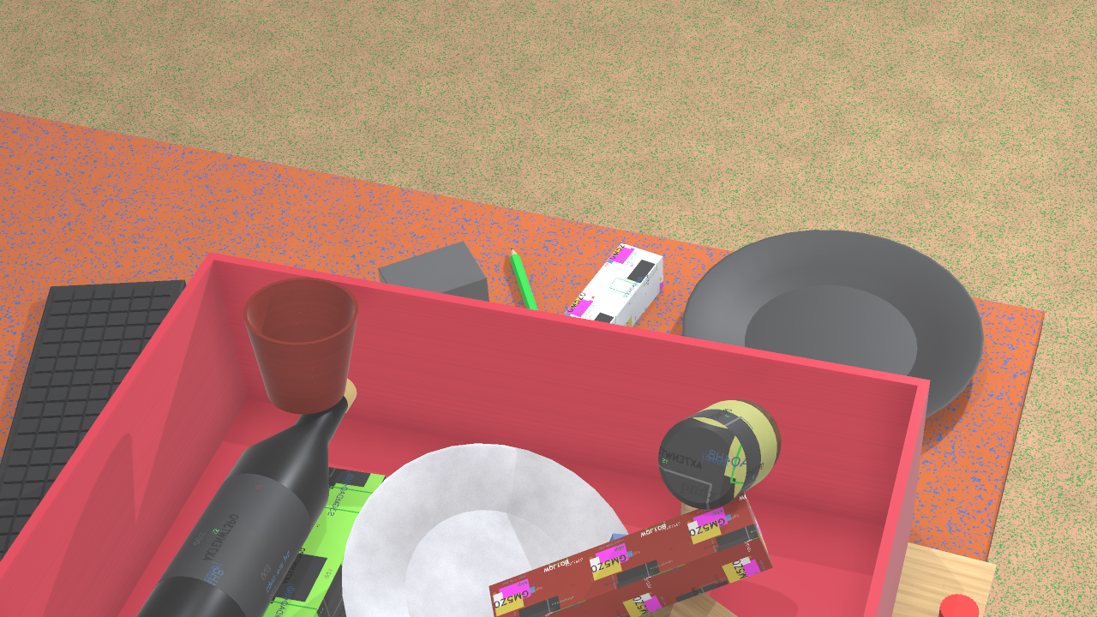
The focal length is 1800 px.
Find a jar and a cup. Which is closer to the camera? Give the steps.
Jar: pixel (719, 452), depth: about 127.7 cm
Cup: pixel (301, 320), depth: about 145.1 cm
Comparison: 127.7 < 145.1
Closer: jar
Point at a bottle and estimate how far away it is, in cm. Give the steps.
Pixel: (253, 524)
Edge pixels: (222, 484), (305, 538)
Size in pixels = sqrt((305 - 222)^2 + (538 - 484)^2) = 99 px
True size: about 7.4 cm
Depth = focal length * true size / size in pixels = 1800 * 7.4 / 99 = 134.5 cm
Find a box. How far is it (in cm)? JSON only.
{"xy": [642, 568], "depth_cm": 127.7}
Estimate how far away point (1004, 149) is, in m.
2.765
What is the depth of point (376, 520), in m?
1.338
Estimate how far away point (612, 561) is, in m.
1.291
